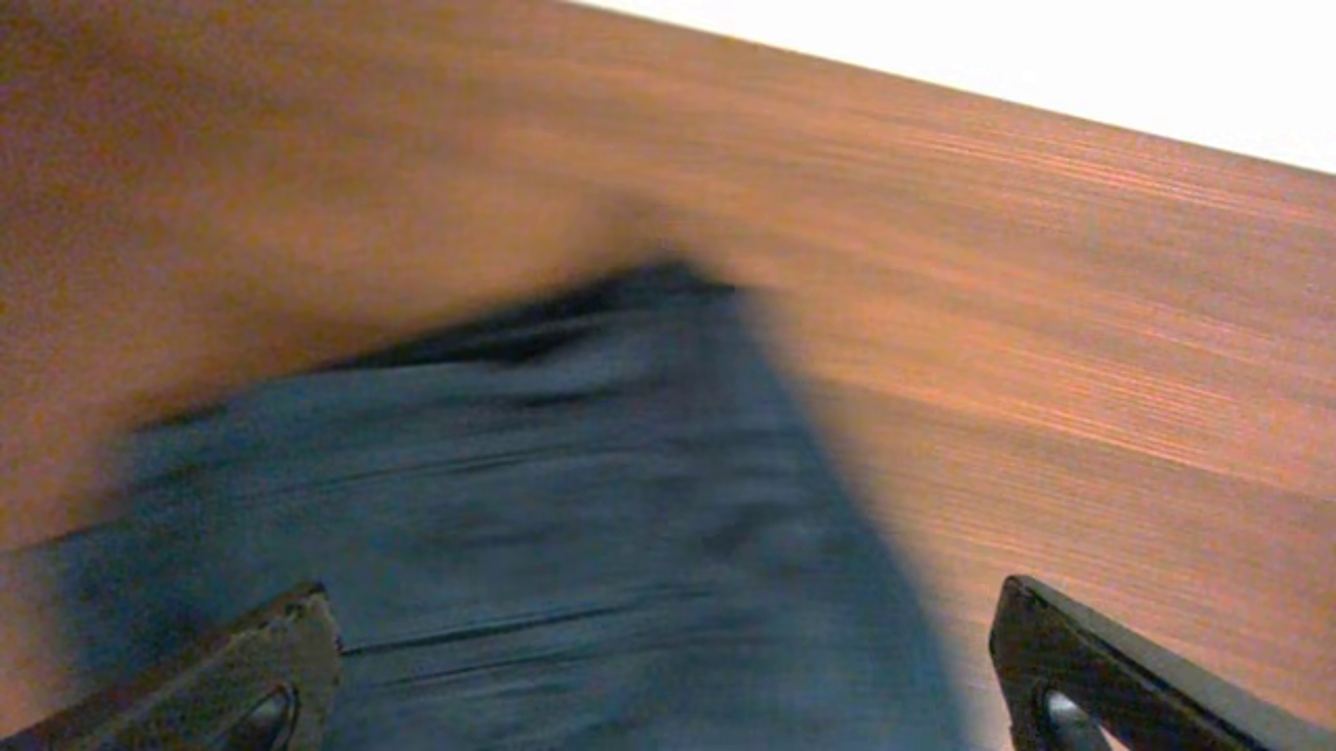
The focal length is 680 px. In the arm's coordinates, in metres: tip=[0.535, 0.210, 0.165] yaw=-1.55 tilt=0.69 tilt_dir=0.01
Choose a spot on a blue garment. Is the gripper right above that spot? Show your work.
Blue garment: at (545, 487)
Where the gripper would land: (665, 564)
Gap right in the picture ≈ -0.048 m
Gap up in the picture ≈ 0.030 m
Picture right, in the arm's axes = (cos(yaw), sin(yaw)) = (cos(-1.55), sin(-1.55)) = (0.021, -1.000)
Picture up, in the arm's axes = (-sin(yaw), cos(yaw)) = (1.000, 0.021)
Move = gap right × picture right + gap up × picture up = -0.048 × (0.021, -1.000) + 0.030 × (1.000, 0.021) = (0.029, 0.049) m
Goal = tip + move = (0.535, 0.210) + (0.029, 0.049) = (0.564, 0.259) m
Distance to move = √(0.029² + 0.049²) = 0.057 m
Lined up (within 0.02 m)? 0.057 ≥ 0.02, so no
